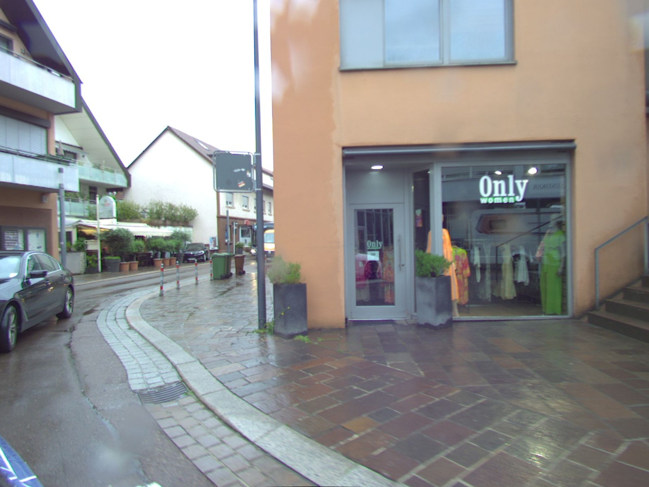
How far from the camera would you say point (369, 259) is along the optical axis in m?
7.33

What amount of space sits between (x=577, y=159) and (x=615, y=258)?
1649 mm

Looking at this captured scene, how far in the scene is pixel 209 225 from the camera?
111 feet

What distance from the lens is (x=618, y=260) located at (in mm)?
6517

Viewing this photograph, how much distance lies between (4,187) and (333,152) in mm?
15089

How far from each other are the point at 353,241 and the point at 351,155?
4.84ft

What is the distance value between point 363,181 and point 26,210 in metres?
16.2

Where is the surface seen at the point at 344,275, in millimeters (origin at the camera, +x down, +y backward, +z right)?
(515, -6630, 327)

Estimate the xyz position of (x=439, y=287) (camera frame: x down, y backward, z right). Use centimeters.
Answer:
(65, -625, 176)

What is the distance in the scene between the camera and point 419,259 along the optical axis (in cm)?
654

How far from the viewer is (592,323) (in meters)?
6.39

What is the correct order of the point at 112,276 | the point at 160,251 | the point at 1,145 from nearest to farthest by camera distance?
1. the point at 1,145
2. the point at 112,276
3. the point at 160,251

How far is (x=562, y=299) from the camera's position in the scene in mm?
6781

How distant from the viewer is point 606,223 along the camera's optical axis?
6.52 m

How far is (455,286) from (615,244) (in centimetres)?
265

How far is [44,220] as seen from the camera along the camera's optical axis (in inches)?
690

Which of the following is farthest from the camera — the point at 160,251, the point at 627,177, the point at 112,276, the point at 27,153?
the point at 160,251

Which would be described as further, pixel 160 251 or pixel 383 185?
pixel 160 251

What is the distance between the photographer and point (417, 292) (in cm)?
721

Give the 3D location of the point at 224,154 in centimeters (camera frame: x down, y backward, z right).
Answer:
(-143, -663, -165)

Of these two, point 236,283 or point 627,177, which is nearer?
point 627,177

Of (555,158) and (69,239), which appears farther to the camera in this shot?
(69,239)

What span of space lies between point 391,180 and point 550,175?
18804mm
